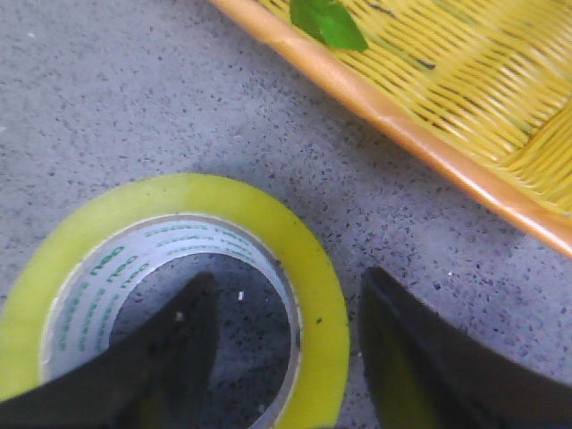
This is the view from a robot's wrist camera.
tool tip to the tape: 2.4 inches
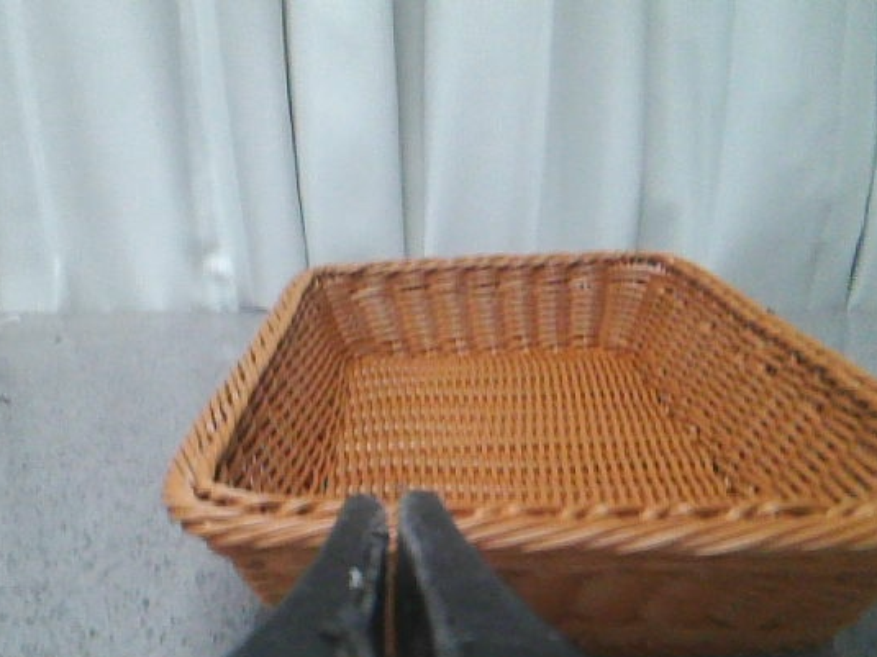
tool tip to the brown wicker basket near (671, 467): 10.6 inches
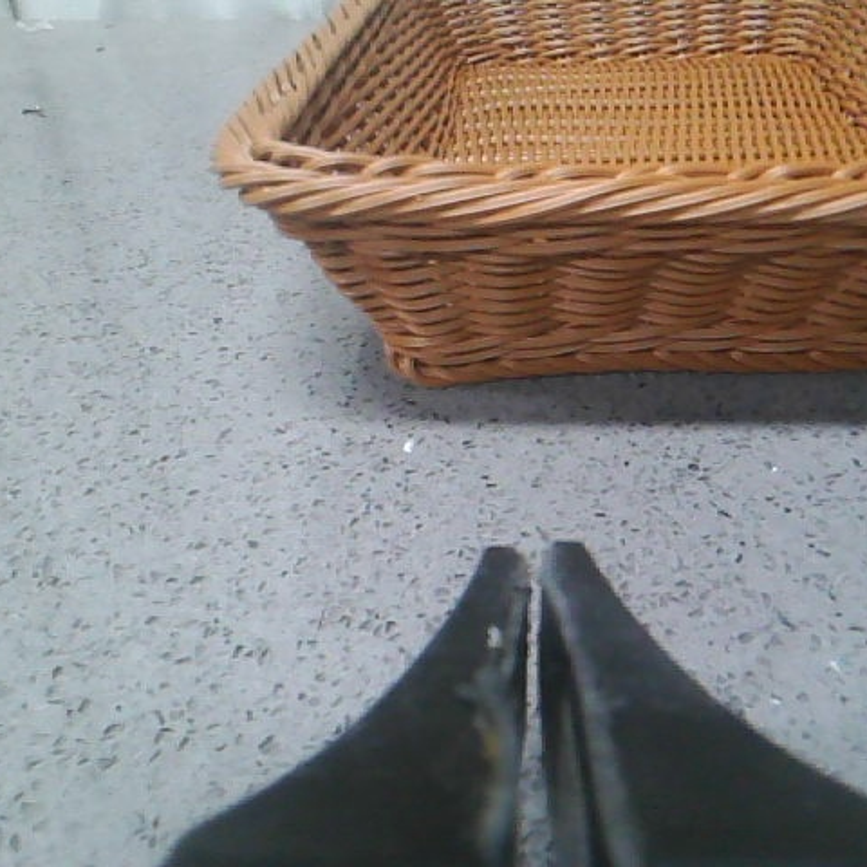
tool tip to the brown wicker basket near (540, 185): 3.9 inches
